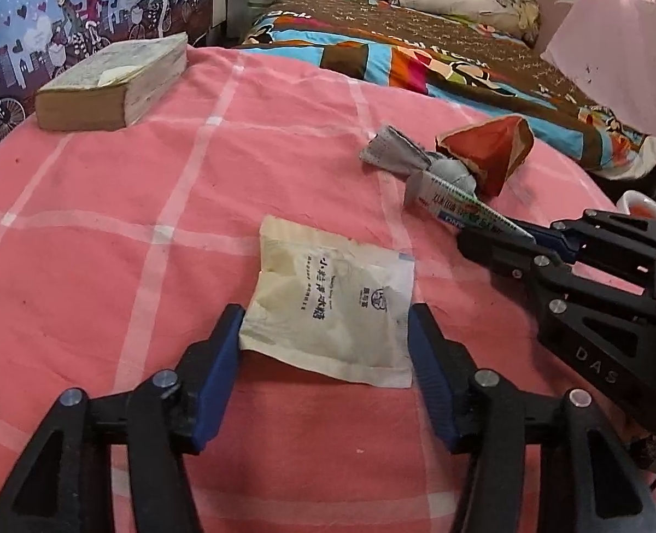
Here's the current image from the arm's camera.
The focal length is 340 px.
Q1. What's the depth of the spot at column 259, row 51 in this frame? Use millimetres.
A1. 459 mm

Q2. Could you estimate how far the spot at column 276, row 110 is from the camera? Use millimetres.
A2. 211 mm

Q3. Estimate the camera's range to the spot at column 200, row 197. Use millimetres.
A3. 149 mm

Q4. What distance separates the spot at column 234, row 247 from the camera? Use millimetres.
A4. 134 mm

